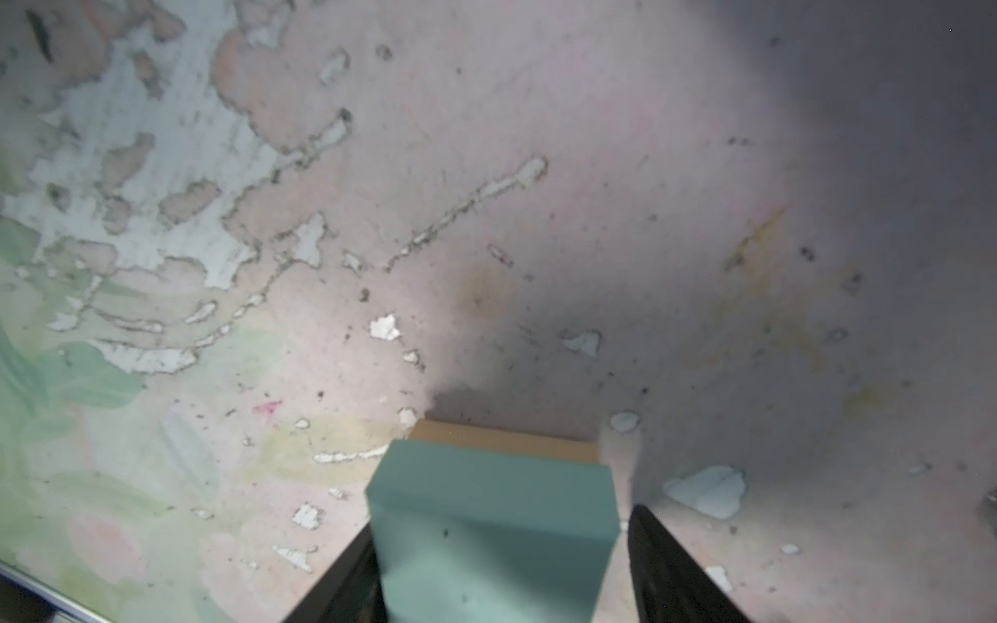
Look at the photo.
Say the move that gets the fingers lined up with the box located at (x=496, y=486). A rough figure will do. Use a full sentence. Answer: The end effector points straight at the box located at (x=496, y=486) after shifting 2 millimeters to the left and 25 millimeters up.
